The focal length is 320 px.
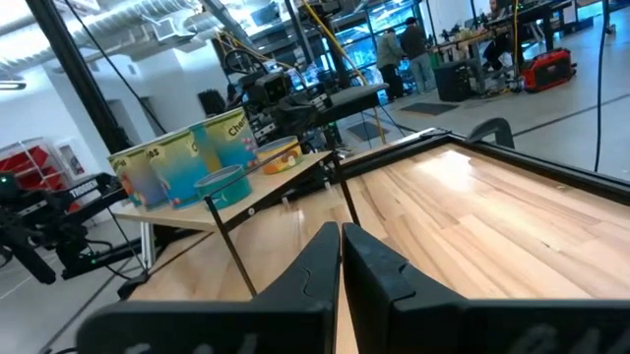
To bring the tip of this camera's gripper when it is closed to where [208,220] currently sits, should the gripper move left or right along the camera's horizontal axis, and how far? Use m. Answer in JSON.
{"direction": "left", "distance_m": 0.124}

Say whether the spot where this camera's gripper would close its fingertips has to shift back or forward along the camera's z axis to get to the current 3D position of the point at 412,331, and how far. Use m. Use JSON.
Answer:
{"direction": "back", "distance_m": 0.059}

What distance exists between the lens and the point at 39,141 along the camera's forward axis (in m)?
4.62

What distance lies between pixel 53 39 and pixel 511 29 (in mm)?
5013

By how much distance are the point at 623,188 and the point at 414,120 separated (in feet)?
14.97

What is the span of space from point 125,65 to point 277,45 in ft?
8.16

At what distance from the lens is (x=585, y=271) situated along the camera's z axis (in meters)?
0.30

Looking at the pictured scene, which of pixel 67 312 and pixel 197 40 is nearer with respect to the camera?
pixel 67 312

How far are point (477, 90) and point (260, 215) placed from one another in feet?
16.37

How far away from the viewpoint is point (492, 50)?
450.4 centimetres

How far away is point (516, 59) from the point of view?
13.435 ft

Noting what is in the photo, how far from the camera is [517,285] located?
0.31 m

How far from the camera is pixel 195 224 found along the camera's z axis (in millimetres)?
369

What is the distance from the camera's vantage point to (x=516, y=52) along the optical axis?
4.08 m

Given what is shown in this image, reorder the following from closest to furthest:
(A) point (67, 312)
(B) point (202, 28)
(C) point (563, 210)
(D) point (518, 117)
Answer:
(C) point (563, 210) < (A) point (67, 312) < (D) point (518, 117) < (B) point (202, 28)

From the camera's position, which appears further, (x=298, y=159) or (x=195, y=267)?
(x=195, y=267)

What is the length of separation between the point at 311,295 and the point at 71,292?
3.79 meters

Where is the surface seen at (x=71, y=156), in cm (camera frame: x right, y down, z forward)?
(-362.7, -33.8, 478.0)

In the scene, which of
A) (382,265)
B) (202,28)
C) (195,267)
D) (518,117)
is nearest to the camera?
(382,265)

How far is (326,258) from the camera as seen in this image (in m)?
0.08

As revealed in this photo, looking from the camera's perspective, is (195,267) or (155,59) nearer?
(195,267)

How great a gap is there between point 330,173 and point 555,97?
391.7 cm

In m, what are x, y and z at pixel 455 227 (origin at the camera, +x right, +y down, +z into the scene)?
(0.197, 0.067, 0.438)

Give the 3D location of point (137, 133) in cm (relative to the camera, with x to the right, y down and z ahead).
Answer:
(-300.8, -79.3, 548.2)

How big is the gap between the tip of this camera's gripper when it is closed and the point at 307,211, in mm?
560

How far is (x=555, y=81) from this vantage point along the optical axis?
3.90 meters

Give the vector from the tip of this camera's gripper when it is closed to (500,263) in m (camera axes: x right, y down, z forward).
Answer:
(0.196, 0.073, 0.238)
